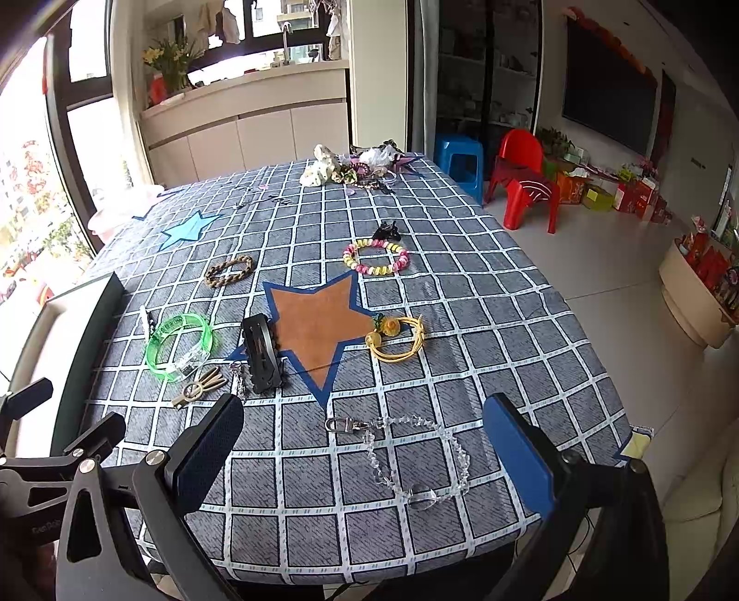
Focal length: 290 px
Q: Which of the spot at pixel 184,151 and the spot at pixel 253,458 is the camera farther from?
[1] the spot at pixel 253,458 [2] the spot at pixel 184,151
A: [2] the spot at pixel 184,151
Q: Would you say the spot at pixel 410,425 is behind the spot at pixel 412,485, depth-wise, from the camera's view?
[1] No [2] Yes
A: [2] Yes
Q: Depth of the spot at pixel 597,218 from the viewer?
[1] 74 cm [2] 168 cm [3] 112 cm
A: [2] 168 cm
